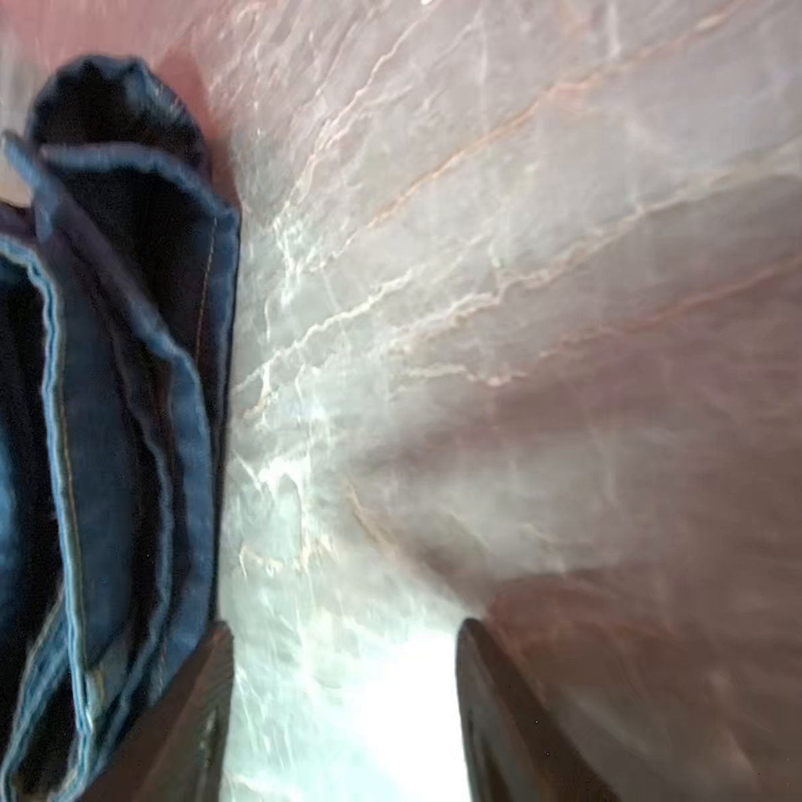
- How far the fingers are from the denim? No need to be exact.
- roughly 102 mm
